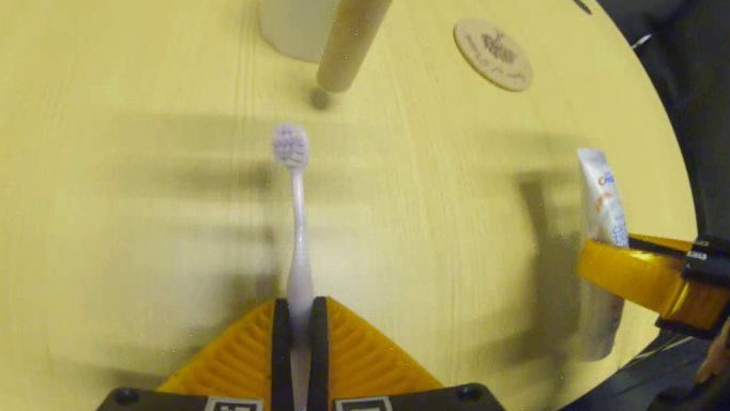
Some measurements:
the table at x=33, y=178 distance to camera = 12.9cm
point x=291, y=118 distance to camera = 19.7cm
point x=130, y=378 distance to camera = 12.7cm
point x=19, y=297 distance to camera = 11.1cm
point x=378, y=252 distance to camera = 19.3cm
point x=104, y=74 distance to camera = 16.0cm
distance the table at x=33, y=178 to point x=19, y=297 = 8.3cm
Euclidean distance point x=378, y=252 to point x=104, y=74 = 21.9cm
